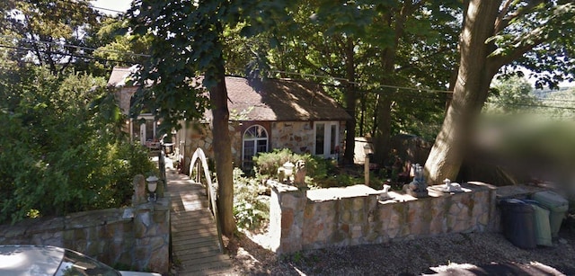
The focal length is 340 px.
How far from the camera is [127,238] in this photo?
5141 millimetres

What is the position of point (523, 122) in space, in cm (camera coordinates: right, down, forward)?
(575, -37, 818)

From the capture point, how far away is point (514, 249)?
7.05m

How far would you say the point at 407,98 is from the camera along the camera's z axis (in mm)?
14930

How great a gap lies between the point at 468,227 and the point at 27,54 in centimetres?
2248

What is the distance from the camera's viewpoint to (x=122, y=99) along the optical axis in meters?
16.4

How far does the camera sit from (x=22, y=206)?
471 centimetres

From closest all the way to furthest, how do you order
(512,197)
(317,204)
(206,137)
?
1. (317,204)
2. (512,197)
3. (206,137)

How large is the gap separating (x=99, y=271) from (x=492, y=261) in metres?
6.77

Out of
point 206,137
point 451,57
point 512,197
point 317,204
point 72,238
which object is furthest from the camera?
point 451,57

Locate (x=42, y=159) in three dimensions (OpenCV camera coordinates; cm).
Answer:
(-355, 31, 487)

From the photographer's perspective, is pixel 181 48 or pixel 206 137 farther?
pixel 206 137

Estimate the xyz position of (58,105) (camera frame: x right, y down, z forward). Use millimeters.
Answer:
(-3750, -531, 5504)

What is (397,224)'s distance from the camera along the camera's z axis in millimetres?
6973

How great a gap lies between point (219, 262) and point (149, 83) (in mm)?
3787

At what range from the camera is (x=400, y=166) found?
44.5 ft

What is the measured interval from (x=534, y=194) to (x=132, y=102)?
8.91 meters

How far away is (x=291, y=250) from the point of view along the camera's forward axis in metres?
6.27

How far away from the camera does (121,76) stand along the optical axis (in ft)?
55.0

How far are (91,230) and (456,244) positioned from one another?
22.5 ft

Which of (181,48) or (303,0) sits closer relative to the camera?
(181,48)

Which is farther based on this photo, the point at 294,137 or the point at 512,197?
the point at 294,137

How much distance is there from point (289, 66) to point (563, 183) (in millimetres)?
13136
